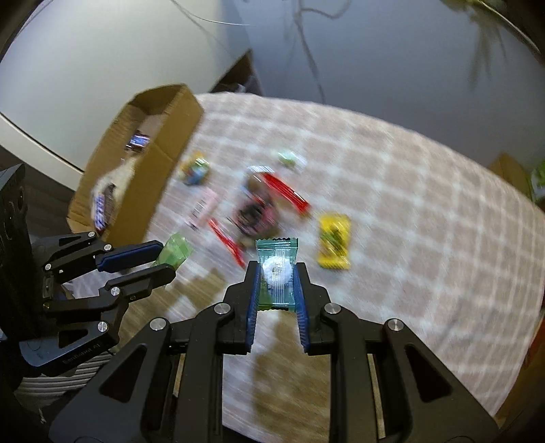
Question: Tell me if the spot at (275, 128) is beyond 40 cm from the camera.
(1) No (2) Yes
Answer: 1

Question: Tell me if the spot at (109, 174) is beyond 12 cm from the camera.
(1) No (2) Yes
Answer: 2

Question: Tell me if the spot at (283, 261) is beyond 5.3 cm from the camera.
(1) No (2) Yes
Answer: 2

